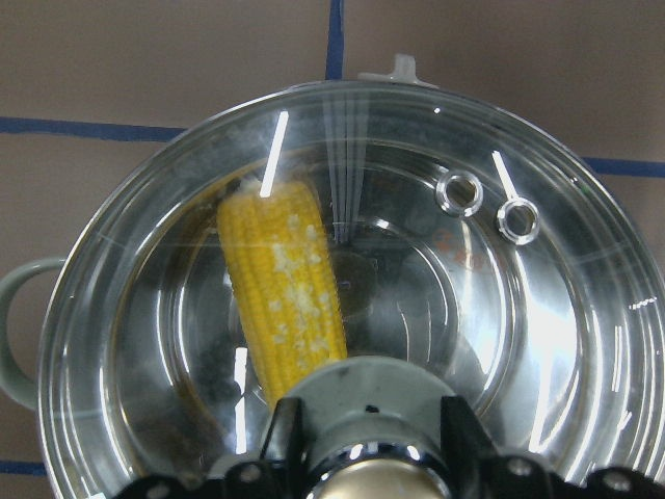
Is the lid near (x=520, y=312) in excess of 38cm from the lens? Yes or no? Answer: no
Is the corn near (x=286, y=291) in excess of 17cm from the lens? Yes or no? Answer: yes
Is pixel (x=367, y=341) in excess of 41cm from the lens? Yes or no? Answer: no
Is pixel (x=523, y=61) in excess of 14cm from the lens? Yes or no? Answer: yes
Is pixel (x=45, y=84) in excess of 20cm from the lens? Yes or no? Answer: yes
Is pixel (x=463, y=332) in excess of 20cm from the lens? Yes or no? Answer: yes
